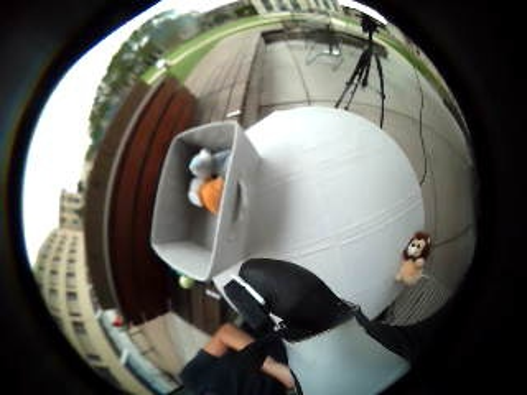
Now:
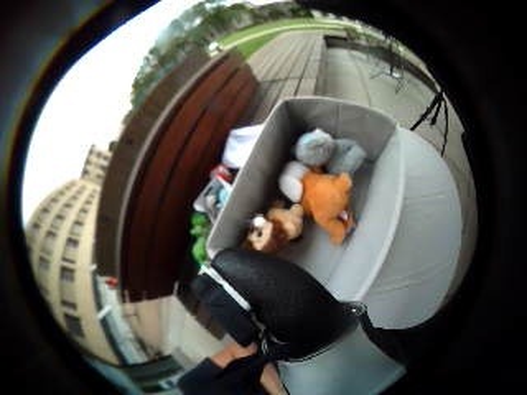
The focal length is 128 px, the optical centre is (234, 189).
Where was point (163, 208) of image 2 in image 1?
[137, 232]
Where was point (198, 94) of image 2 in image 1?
[143, 128]
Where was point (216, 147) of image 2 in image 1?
hidden
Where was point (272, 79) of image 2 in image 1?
[209, 92]
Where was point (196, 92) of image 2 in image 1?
[141, 127]
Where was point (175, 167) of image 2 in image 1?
[137, 195]
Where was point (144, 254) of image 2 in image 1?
[132, 277]
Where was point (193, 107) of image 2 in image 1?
[141, 141]
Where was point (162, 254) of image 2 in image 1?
[148, 273]
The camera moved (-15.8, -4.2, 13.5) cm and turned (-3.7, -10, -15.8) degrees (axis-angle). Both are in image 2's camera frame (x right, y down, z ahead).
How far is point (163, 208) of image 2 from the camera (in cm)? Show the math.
Match in image 1: (137, 232)
Lens distortion: too large to triangulate
Depth by eye ≈ 72.5 cm
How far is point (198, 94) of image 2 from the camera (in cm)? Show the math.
Match in image 1: (143, 128)
Lens distortion: too large to triangulate
Depth by eye ≈ 71.3 cm
